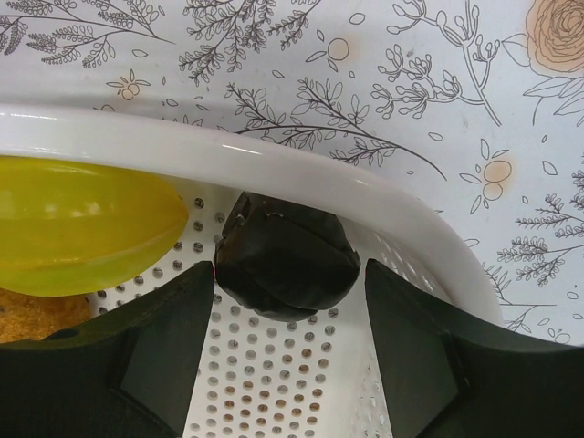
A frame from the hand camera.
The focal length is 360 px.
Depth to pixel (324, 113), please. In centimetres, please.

16.1

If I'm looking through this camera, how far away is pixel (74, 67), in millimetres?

157

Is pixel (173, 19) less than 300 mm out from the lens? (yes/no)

yes

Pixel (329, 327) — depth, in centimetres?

20.3

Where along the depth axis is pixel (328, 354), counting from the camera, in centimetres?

20.6

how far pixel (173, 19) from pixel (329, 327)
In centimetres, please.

16.9

